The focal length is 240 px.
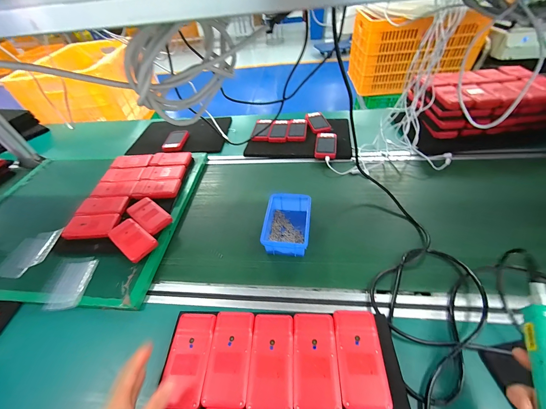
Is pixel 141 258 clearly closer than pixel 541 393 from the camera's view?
No

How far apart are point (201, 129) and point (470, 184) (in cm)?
92.2

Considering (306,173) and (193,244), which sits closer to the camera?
(193,244)

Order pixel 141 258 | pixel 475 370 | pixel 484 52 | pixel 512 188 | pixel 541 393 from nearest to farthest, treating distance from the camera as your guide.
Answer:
1. pixel 541 393
2. pixel 475 370
3. pixel 141 258
4. pixel 512 188
5. pixel 484 52

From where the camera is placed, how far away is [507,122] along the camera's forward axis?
2.392 ft

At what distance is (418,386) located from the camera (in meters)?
0.348

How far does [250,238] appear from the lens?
22.37 inches

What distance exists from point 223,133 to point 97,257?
1.875 feet

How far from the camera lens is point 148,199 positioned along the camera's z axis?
0.620 metres

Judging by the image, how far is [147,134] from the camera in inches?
38.36

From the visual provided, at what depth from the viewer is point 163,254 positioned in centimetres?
54.9

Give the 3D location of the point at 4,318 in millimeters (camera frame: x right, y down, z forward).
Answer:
(-540, 229, 476)

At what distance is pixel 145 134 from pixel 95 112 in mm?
658

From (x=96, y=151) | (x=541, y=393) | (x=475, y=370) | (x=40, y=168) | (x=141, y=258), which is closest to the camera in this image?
(x=541, y=393)

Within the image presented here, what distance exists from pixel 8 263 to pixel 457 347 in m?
0.932

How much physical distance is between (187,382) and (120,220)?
0.429 meters

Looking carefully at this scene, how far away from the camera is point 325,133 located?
2.632ft

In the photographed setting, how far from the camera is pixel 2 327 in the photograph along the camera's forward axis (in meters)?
0.470

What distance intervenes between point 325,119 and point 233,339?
802mm

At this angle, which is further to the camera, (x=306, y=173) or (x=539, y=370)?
(x=306, y=173)

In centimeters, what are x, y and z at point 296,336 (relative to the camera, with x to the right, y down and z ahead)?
(3.5, 20.1, 36.0)

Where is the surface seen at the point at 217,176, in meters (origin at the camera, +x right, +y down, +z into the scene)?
(-0.181, -0.089, 0.766)

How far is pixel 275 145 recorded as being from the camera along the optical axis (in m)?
0.831
